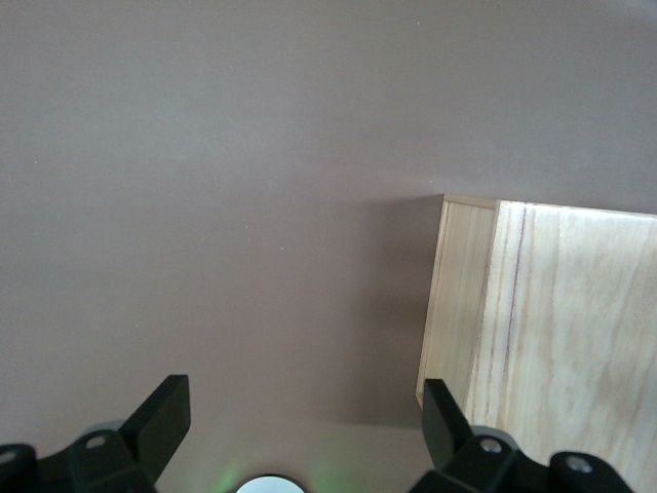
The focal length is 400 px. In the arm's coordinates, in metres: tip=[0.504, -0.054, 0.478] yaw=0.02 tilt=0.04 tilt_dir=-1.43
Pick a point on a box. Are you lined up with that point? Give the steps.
Box: pixel (543, 317)
Where the gripper would land: (324, 252)
Gap right in the image ~ 0.248 m
Gap up in the image ~ -0.053 m
Image right, in the arm's axes = (cos(yaw), sin(yaw)) = (cos(0.02), sin(0.02)) = (1.000, 0.020)
Image up, in the arm's axes = (-sin(yaw), cos(yaw)) = (-0.020, 1.000)
Move = gap right * image right + gap up * image up = 0.248 * (1.000, 0.020) + (-0.053) * (-0.020, 1.000) = (0.249, -0.048) m
Goal = tip + move = (0.504, -0.054) + (0.249, -0.048) = (0.753, -0.102) m
Distance to move = sqrt(0.249**2 + (-0.048)**2) = 0.254 m
Lined up (within 0.02 m)? 0.254 >= 0.02, so no
